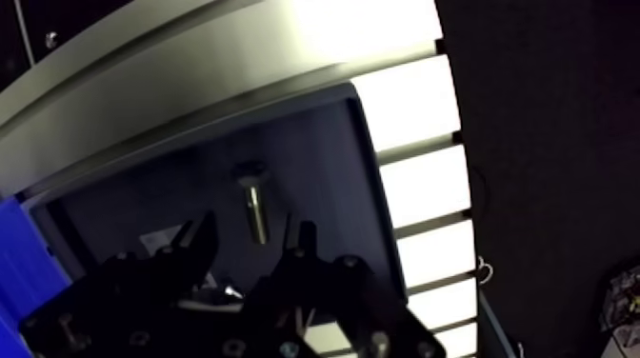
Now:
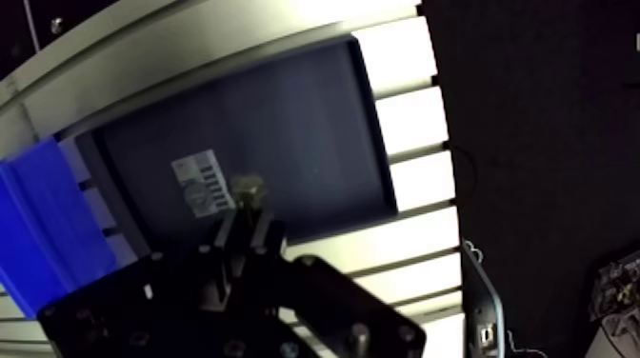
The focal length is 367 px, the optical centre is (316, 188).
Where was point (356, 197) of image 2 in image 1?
hidden
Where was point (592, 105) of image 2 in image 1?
[605, 113]
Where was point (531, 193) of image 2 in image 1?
[543, 206]
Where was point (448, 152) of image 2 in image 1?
[470, 221]
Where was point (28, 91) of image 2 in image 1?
out of view
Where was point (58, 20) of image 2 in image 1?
[52, 34]
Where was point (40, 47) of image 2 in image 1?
[34, 62]
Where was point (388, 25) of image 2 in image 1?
[400, 67]
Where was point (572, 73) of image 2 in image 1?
[585, 81]
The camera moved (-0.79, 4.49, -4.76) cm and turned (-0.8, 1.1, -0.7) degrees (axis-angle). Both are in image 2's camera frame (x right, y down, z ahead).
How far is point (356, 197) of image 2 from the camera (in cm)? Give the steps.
Match in image 1: hidden, so can't triangulate
Depth by eye ≈ 26.7 cm
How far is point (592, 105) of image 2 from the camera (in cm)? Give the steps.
Match in image 1: (605, 113)
Lens distortion: too large to triangulate
Depth by eye ≈ 116.7 cm
